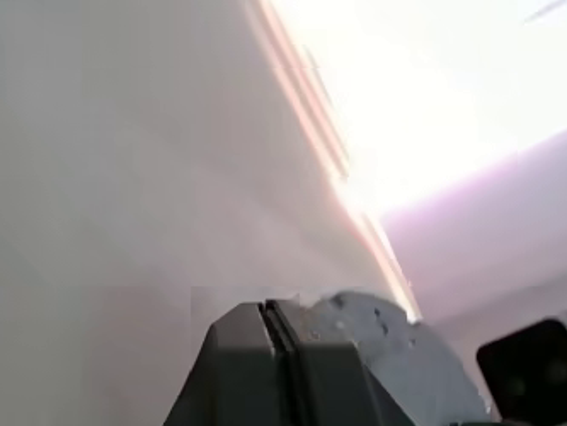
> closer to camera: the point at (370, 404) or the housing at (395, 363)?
The point at (370, 404), I think.
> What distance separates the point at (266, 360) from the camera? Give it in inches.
I'd say 2.9 inches.
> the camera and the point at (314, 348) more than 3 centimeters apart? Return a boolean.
true
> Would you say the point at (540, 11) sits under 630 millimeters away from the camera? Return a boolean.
false
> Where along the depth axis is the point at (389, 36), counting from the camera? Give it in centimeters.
Roughly 97.9 centimeters from the viewpoint.
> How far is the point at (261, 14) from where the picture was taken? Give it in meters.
0.786 meters or so.
